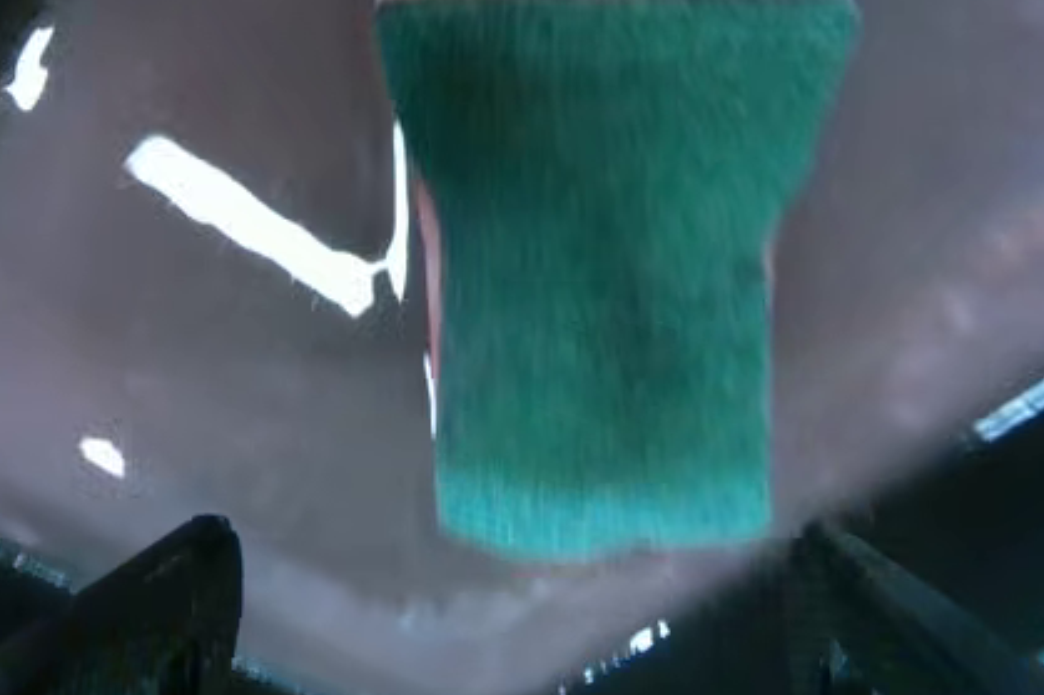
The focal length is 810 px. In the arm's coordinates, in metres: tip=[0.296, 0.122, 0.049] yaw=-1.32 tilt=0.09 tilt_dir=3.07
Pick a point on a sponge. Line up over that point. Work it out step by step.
Sponge: at (614, 247)
Spot straight below the gripper: (513, 398)
Gap right in the image ≈ 0.014 m
Gap up in the image ≈ 0.025 m
Image right, in the arm's axes = (cos(yaw), sin(yaw)) = (cos(-1.32), sin(-1.32)) = (0.248, -0.969)
Image up, in the arm's axes = (-sin(yaw), cos(yaw)) = (0.969, 0.248)
Move = gap right · image right + gap up · image up = 0.014 · (0.248, -0.969) + 0.025 · (0.969, 0.248) = (0.028, -0.007) m
New position = tip + move = (0.296, 0.122) + (0.028, -0.007) = (0.324, 0.115) m
Length of the move = √(0.028² + (-0.007)²) = 0.029 m
Lined up already (within 0.02 m)? 0.029 ≥ 0.02, so no
